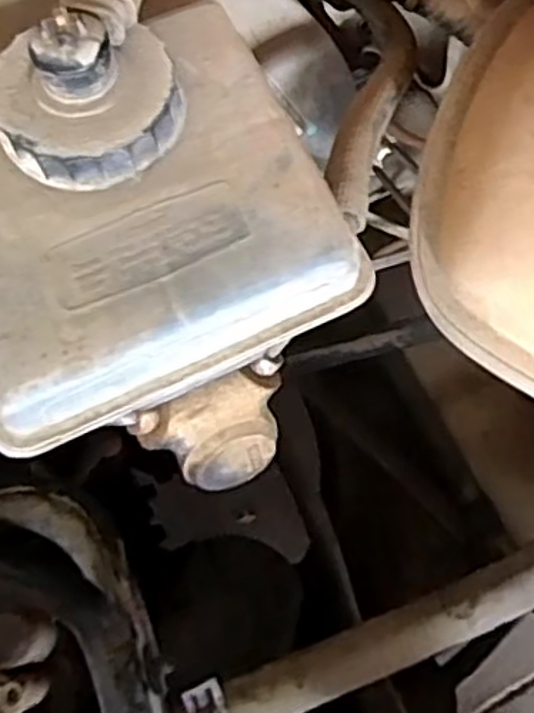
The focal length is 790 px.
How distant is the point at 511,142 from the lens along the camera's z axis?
0.766 feet

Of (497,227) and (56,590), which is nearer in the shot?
(497,227)

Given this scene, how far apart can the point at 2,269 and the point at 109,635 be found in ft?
0.675

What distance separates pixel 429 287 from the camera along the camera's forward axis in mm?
249

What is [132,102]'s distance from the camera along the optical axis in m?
0.199

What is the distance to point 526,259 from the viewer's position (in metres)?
0.230

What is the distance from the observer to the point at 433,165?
0.258 meters

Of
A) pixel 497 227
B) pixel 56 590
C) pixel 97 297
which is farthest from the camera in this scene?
pixel 56 590

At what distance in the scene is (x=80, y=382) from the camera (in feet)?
0.657

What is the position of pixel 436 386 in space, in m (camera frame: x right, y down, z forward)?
(0.130, 0.020, 0.616)

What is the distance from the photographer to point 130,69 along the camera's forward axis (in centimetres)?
20.1

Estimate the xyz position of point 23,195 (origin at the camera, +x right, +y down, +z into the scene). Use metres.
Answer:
(-0.065, -0.044, 0.213)

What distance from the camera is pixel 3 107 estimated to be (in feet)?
0.655

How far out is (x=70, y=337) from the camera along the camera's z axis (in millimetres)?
199

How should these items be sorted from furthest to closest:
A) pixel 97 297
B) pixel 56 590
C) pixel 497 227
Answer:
pixel 56 590 > pixel 497 227 > pixel 97 297

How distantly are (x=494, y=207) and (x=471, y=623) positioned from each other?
0.204m

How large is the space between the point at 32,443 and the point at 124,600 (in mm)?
186

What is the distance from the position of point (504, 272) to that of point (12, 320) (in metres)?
0.138

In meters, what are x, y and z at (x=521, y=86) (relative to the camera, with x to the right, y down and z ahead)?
(0.082, -0.086, 0.239)

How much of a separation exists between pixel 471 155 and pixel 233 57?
82mm

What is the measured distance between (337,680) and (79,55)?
292 millimetres

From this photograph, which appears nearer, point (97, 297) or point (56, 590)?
point (97, 297)
